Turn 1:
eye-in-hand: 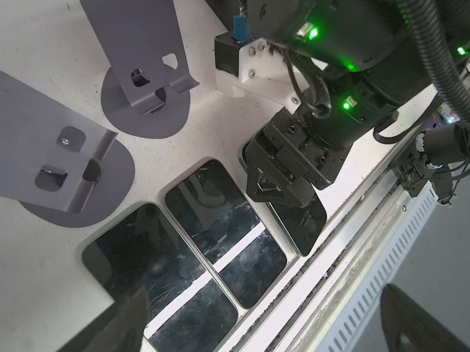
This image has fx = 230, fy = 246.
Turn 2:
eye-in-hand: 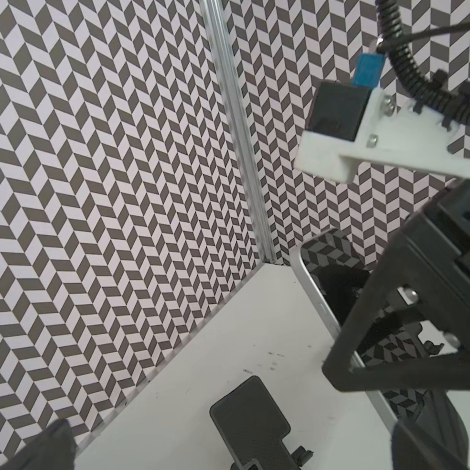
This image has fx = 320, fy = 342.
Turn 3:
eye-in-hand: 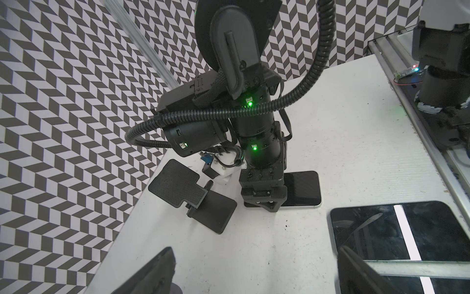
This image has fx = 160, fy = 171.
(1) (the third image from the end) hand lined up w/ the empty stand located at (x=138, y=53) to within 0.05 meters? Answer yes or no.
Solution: No
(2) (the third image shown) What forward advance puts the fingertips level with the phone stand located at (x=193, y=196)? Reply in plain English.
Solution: Along the tool axis, the phone stand located at (x=193, y=196) sits beyond the tool tip by 0.177 meters.
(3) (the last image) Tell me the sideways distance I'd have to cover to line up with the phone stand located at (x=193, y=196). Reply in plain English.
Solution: The sideways correction needed to align the end effector with the phone stand located at (x=193, y=196) is 0.103 meters to the left.
